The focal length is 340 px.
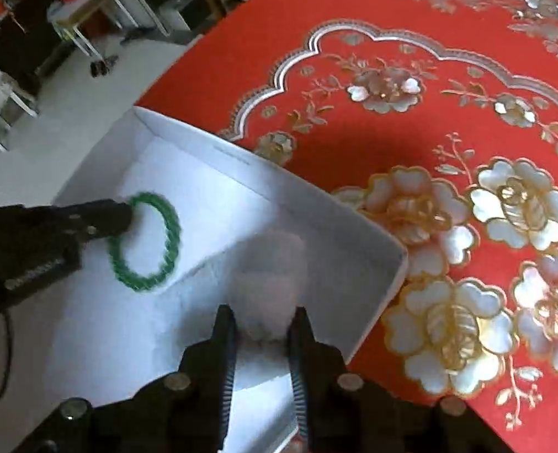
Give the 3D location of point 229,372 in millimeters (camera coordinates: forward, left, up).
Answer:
(91, 14, -42)

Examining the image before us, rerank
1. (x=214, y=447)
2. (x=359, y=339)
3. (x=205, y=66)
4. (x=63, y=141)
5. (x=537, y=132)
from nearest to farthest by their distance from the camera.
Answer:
(x=214, y=447) → (x=359, y=339) → (x=537, y=132) → (x=205, y=66) → (x=63, y=141)

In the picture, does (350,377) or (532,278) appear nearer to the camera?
(350,377)

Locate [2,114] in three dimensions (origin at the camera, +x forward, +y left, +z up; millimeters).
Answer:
(2138, 2440, 1022)

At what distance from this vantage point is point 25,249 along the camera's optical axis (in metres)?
0.104

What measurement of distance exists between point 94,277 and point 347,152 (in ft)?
0.584

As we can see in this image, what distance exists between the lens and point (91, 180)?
0.216 meters

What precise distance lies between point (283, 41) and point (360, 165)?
142 millimetres

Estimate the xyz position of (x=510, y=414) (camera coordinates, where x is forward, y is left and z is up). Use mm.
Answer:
(106, -104, -82)

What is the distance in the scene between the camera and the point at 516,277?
0.425 feet

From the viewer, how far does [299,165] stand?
0.627ft

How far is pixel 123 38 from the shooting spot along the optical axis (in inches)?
83.81

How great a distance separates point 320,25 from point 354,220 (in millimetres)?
198

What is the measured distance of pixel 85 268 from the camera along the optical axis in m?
0.204

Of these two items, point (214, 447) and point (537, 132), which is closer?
point (214, 447)

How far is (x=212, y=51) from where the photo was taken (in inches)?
10.71

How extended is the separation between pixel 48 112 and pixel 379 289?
9.095 ft

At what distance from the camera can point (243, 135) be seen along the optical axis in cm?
21.4

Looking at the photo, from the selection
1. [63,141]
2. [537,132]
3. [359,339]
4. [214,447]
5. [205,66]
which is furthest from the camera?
[63,141]

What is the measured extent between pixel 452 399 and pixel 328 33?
10.18 inches

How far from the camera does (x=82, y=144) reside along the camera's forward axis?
164.3 cm

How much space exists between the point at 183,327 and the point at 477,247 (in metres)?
0.140

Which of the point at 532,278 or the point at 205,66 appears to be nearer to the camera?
the point at 532,278
